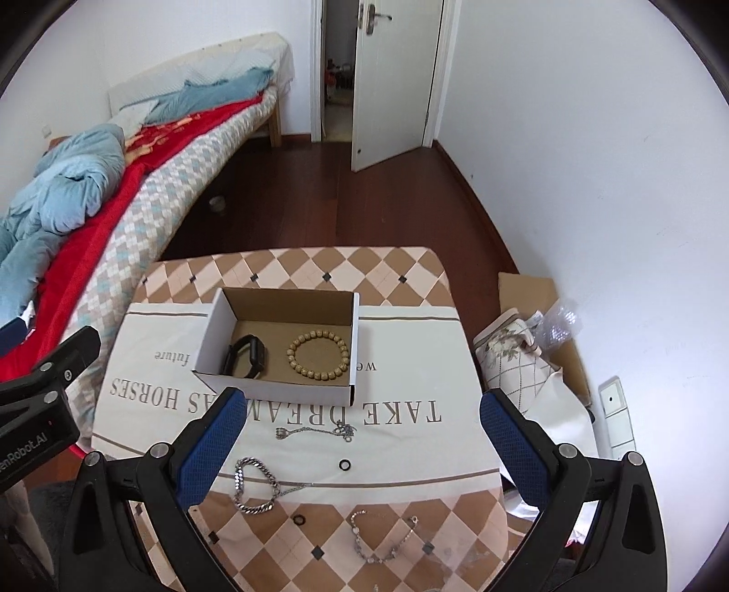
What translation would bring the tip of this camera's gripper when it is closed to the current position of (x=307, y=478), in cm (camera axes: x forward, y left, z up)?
(13.9, 6.2, -15.1)

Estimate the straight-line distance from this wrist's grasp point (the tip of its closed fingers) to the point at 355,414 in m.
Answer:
0.208

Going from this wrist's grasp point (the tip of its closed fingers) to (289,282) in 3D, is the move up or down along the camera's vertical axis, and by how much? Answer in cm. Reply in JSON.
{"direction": "up", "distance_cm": 7.9}

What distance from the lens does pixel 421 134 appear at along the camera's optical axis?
181.6 cm

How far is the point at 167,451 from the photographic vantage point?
6.1cm

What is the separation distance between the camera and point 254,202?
1.336m

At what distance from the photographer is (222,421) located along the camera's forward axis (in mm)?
84

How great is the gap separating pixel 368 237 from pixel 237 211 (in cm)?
70.7

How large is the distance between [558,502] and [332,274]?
0.427 metres

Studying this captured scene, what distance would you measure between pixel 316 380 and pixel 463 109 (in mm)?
1790

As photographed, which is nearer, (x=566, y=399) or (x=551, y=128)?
(x=566, y=399)

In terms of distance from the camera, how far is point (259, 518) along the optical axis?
0.233 metres

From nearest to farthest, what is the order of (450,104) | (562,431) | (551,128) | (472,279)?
(562,431) → (551,128) → (472,279) → (450,104)

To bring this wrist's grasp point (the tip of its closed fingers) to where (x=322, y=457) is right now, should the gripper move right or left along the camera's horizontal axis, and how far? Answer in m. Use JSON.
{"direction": "left", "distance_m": 0.047}

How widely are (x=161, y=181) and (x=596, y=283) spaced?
1.294 metres

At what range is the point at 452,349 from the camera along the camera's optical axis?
378mm

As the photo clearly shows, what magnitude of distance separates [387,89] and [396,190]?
649 millimetres

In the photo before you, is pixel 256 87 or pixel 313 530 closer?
pixel 313 530

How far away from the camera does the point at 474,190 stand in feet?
4.503

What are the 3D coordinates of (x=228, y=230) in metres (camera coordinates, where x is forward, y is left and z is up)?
(1.198, 0.640, 0.378)

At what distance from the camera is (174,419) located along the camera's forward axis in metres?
0.288

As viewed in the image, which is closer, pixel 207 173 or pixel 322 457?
pixel 322 457

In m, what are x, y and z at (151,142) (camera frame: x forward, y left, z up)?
(0.895, 1.037, 0.819)

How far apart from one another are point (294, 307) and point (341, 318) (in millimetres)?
66

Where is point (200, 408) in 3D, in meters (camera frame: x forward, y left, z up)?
(0.303, 0.209, -0.127)

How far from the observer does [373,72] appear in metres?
1.109

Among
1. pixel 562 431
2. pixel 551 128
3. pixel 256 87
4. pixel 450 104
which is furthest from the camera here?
pixel 450 104
